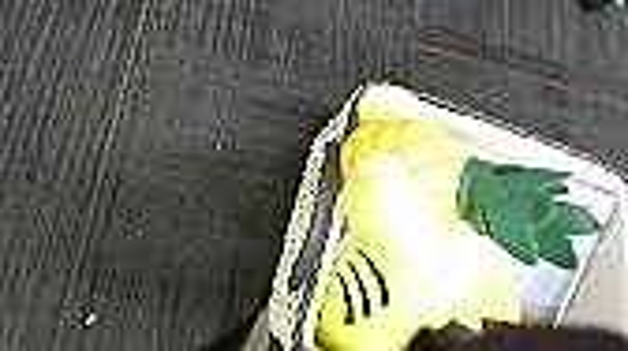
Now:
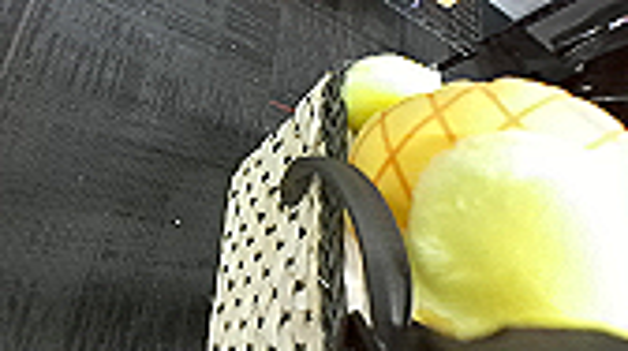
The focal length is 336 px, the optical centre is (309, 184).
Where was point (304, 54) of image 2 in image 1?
out of view
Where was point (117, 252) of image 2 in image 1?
[262, 230]
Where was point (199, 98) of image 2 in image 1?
[335, 47]
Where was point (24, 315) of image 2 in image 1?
[176, 300]
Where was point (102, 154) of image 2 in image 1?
[238, 119]
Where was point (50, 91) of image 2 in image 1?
[182, 53]
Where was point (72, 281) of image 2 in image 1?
[219, 264]
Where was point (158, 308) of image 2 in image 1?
hidden
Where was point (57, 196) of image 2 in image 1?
[197, 168]
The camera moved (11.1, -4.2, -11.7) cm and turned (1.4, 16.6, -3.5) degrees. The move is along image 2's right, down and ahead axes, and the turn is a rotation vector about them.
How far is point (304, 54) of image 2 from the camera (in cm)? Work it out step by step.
Same point in image 1: out of view, so can't triangulate
Estimated depth ≈ 81.6 cm
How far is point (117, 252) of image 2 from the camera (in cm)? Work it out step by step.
Same point in image 1: (262, 230)
Lens distortion: small
With the camera's turn undone = (262, 230) rotated by (-1.4, -16.6, 3.5) degrees = (152, 237)
Parallax in x = 152 - 117 = 35 px
Pixels from centre = 152 - 309 = -157 px
Depth = (focal length * move right - pixels from centre * move ahead) / parallax = (336 * 11.1 - (-157) * (-11.7)) / 35 = (3729.6 - 1836.9) / 35 = 1892.7 / 35 = 54.1 cm
